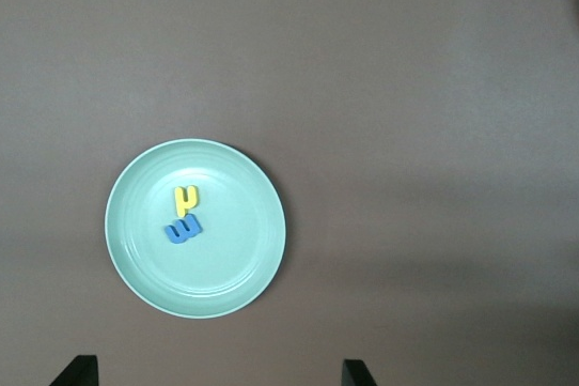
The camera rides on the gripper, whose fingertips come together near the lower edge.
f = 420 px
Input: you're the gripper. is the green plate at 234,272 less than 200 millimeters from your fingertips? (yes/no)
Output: no
